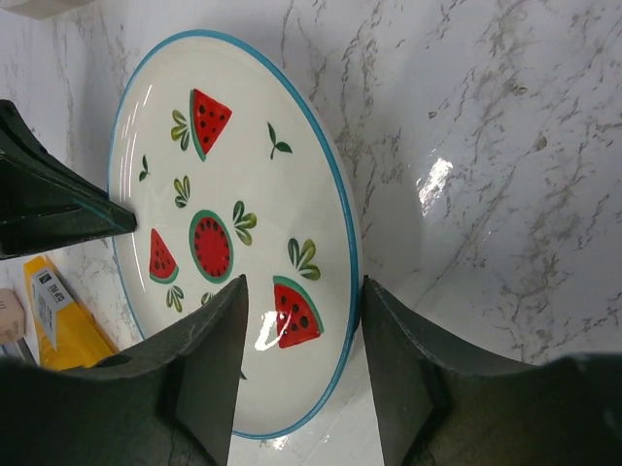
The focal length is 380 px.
does the gripper need to shift left to line up with the plate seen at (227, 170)
Yes.
What distance along the pointing axis separates the jaws from the plate, in mm?
72 mm.
